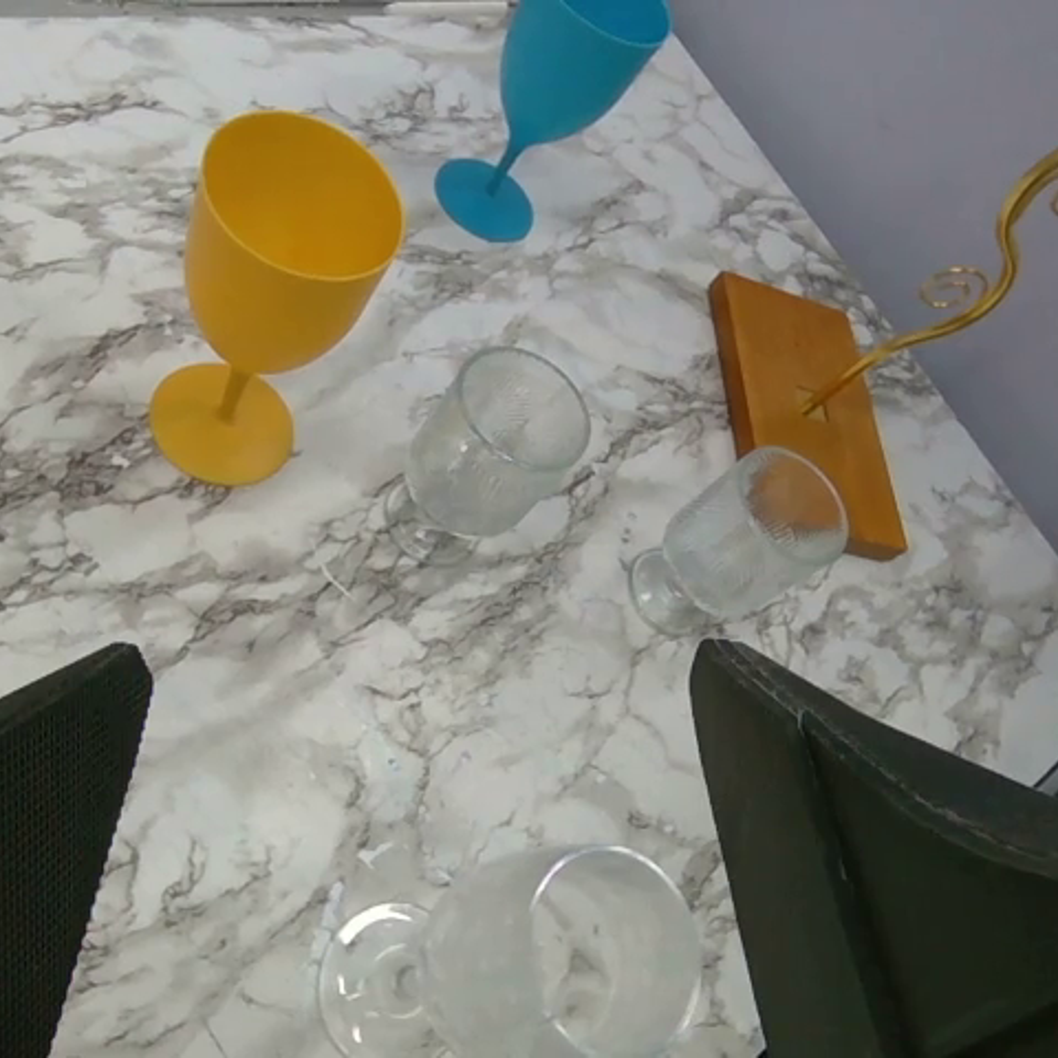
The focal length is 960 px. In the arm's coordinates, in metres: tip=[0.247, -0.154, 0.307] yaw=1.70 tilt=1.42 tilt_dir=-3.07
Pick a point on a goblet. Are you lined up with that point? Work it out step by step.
Goblet: at (294, 214)
Going straight down, the gripper lands at: (152, 935)
Offset right in the picture ≈ -0.002 m
Offset up in the picture ≈ 0.271 m
Picture right, in the arm's axes = (cos(yaw), sin(yaw)) = (cos(1.70), sin(1.70)) = (-0.129, 0.992)
Picture up, in the arm's axes = (-sin(yaw), cos(yaw)) = (-0.992, -0.129)
Move = offset right · picture right + offset up · picture up = -0.002 · (-0.129, 0.992) + 0.271 · (-0.992, -0.129) = (-0.269, -0.037) m
Goal = tip + move = (0.247, -0.154) + (-0.269, -0.037) = (-0.022, -0.191) m
Distance to move = √((-0.269)² + (-0.037)²) = 0.272 m
Lined up (within 0.02 m)? 0.272 ≥ 0.02, so no
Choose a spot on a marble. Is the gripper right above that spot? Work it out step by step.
Marble: at (417, 721)
Going straight down, the gripper lands at: (152, 935)
Offset right in the picture ≈ 0.110 m
Offset up in the picture ≈ 0.104 m
Picture right, in the arm's axes = (cos(yaw), sin(yaw)) = (cos(1.70), sin(1.70)) = (-0.129, 0.992)
Picture up, in the arm's axes = (-sin(yaw), cos(yaw)) = (-0.992, -0.129)
Move = offset right · picture right + offset up · picture up = 0.110 · (-0.129, 0.992) + 0.104 · (-0.992, -0.129) = (-0.117, 0.096) m
Goal = tip + move = (0.247, -0.154) + (-0.117, 0.096) = (0.130, -0.058) m
Distance to move = √((-0.117)² + 0.096²) = 0.151 m
Lined up (within 0.02 m)? 0.151 ≥ 0.02, so no
